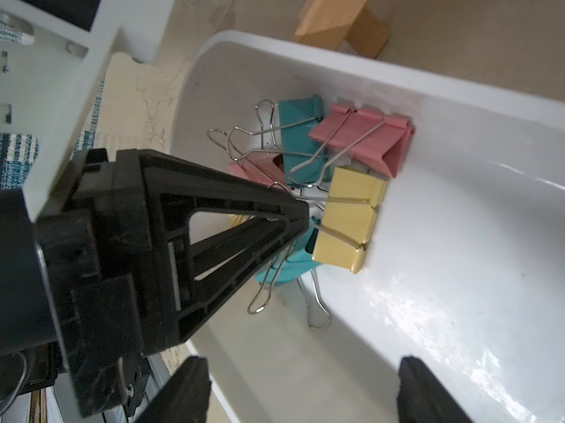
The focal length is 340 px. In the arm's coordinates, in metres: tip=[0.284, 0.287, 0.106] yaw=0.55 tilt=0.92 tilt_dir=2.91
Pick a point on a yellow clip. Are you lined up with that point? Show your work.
Yellow clip: pixel (350, 219)
Where the gripper would land, going straight down: (438, 320)
Error right in the image ≈ -0.041 m
Error up in the image ≈ 0.045 m
Image right, in the arm's axes = (cos(yaw), sin(yaw)) = (cos(0.55), sin(0.55)) = (0.853, 0.523)
Image up, in the arm's axes = (-sin(yaw), cos(yaw)) = (-0.523, 0.853)
Move = error right × image right + error up × image up = -0.041 × (0.853, 0.523) + 0.045 × (-0.523, 0.853) = (-0.059, 0.017) m
Target = tip + move = (0.284, 0.287) + (-0.059, 0.017) = (0.225, 0.304) m
Distance to move = √((-0.059)² + 0.017²) = 0.061 m
Lined up (within 0.02 m)? 0.061 ≥ 0.02, so no
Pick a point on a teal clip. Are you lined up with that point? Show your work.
Teal clip: pixel (299, 113)
Where the gripper would land, going straight down: (438, 320)
Error right in the image ≈ -0.073 m
Error up in the image ≈ 0.105 m
Image right, in the arm's axes = (cos(yaw), sin(yaw)) = (cos(0.55), sin(0.55)) = (0.853, 0.523)
Image up, in the arm's axes = (-sin(yaw), cos(yaw)) = (-0.523, 0.853)
Move = error right × image right + error up × image up = -0.073 × (0.853, 0.523) + 0.105 × (-0.523, 0.853) = (-0.117, 0.051) m
Target = tip + move = (0.284, 0.287) + (-0.117, 0.051) = (0.167, 0.338) m
Distance to move = √((-0.117)² + 0.051²) = 0.128 m
Lined up (within 0.02 m)? 0.128 ≥ 0.02, so no
